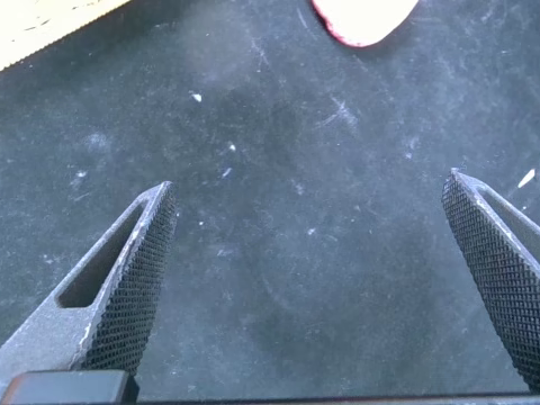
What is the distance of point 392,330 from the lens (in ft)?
0.797

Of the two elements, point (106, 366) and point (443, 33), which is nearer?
point (106, 366)

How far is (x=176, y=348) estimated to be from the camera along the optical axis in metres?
0.206

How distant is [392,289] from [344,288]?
3.6 cm

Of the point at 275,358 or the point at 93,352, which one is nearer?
the point at 93,352

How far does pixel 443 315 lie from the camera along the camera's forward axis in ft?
0.835

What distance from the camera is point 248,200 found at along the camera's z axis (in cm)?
22.5

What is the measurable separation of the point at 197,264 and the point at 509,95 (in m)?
0.280

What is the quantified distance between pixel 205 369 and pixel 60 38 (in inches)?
8.06

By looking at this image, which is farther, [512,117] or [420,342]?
[512,117]

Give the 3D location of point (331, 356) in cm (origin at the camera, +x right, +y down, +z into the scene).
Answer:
(3.9, 9.8, 23.0)

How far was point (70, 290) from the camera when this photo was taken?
82 mm

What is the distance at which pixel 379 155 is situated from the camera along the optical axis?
9.95 inches

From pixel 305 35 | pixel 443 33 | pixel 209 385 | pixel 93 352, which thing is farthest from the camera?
pixel 443 33

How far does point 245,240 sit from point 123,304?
0.138m

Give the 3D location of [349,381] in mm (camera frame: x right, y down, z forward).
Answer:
(51, 115, 231)

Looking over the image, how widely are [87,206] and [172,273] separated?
0.060 m

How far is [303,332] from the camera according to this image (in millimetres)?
226

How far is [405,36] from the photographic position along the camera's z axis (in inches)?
10.57

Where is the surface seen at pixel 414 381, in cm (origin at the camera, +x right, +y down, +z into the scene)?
(9.8, 12.2, 24.4)

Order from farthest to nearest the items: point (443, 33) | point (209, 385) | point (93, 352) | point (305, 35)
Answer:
point (443, 33), point (305, 35), point (209, 385), point (93, 352)

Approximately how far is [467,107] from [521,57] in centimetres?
7.8

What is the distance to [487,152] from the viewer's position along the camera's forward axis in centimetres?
27.9
